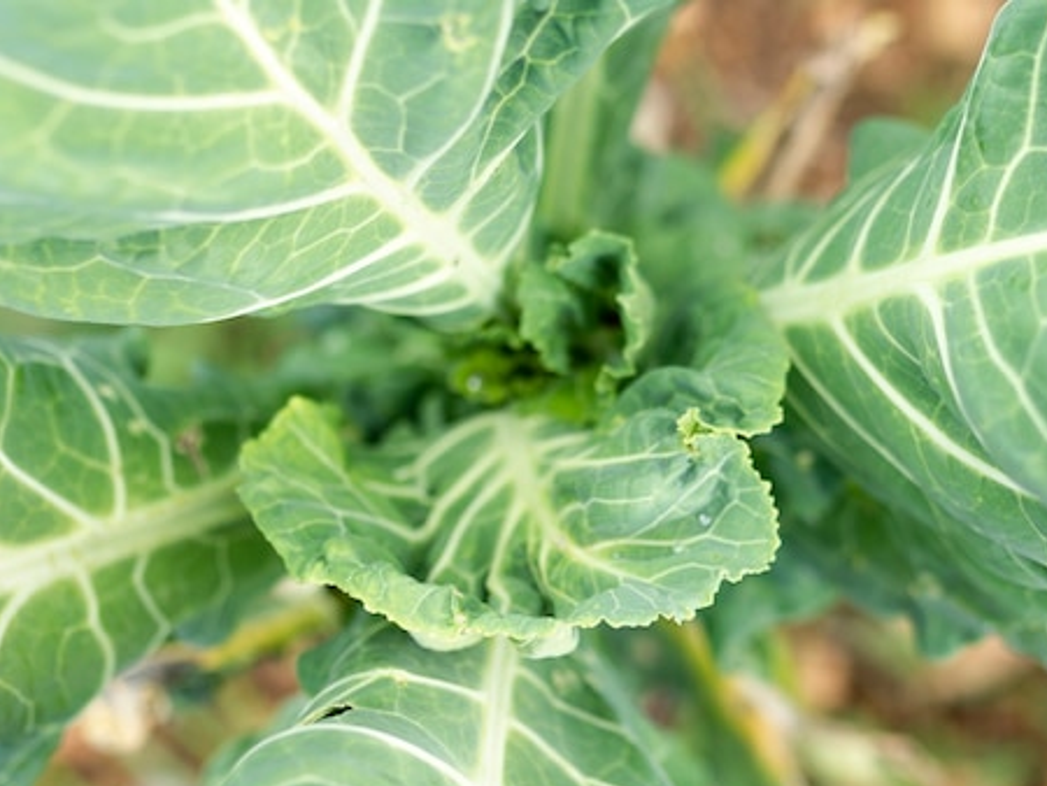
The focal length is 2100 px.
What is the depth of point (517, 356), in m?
0.425
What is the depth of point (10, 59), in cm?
28.7
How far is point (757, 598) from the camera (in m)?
0.454
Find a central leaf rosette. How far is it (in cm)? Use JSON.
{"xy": [545, 468], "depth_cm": 39.9}
